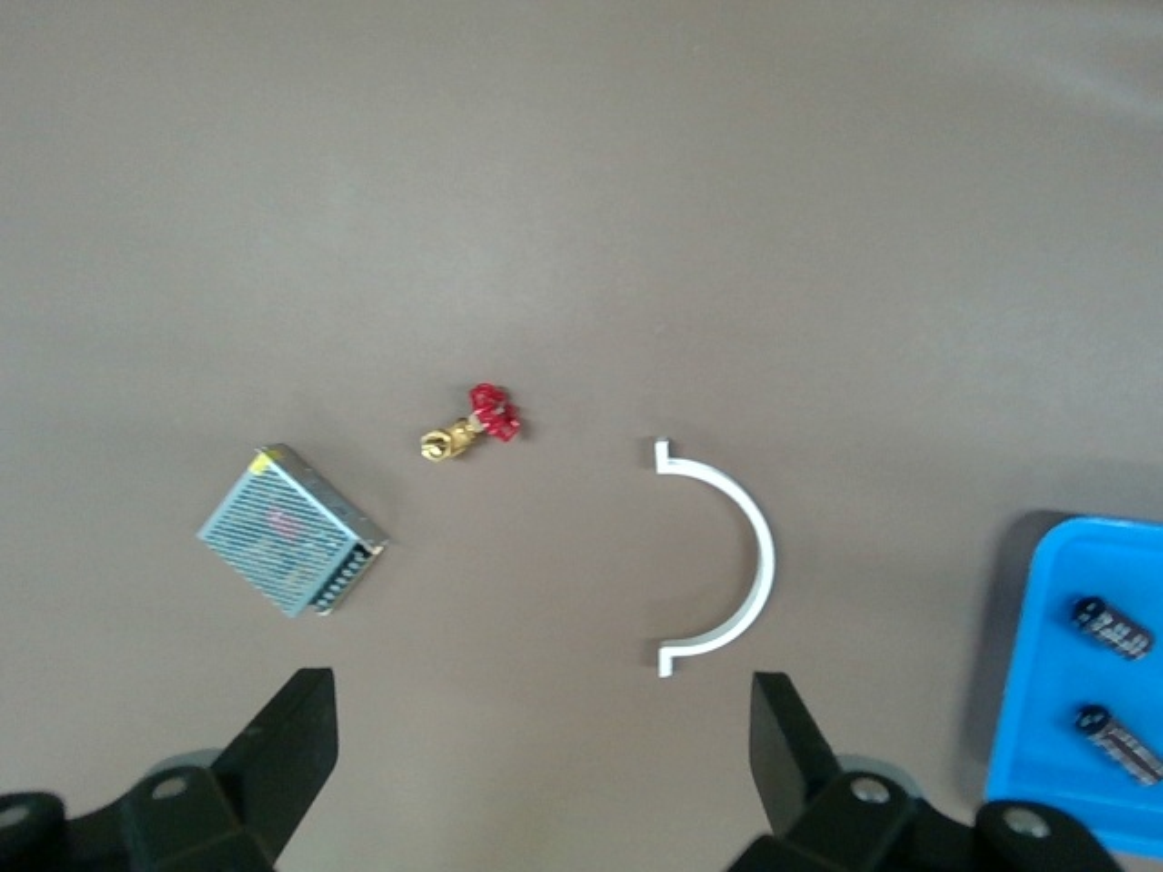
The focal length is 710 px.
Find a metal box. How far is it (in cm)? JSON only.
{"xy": [284, 527], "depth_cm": 59.8}
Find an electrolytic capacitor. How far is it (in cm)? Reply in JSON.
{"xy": [1096, 722], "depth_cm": 55.2}
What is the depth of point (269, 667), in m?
0.654
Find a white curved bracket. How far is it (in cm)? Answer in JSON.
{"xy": [733, 627], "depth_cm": 57.1}
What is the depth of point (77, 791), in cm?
69.5
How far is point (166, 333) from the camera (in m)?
0.620
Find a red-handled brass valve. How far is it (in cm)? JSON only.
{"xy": [495, 413], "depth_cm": 55.4}
